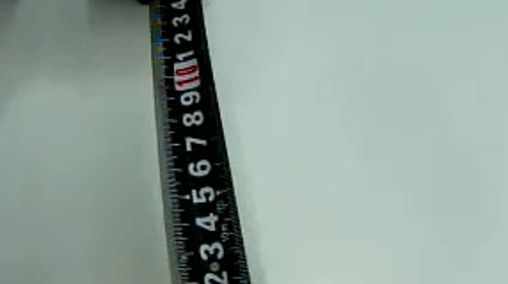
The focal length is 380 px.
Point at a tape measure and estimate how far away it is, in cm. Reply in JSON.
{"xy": [206, 240], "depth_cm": 11.5}
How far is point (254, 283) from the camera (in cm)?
12.9
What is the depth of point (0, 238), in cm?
13.3
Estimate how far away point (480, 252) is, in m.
0.131
